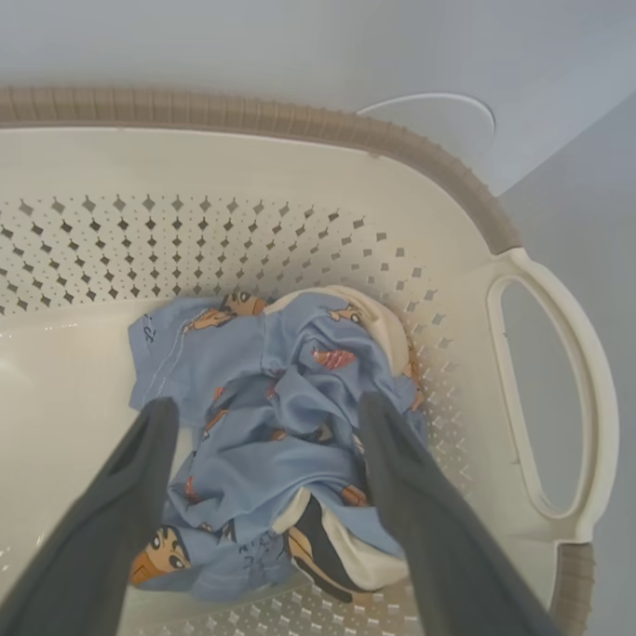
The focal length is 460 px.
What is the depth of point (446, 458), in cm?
22.0
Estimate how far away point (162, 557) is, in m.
0.21
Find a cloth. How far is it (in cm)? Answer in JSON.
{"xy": [267, 369], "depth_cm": 20.1}
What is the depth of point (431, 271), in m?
0.21
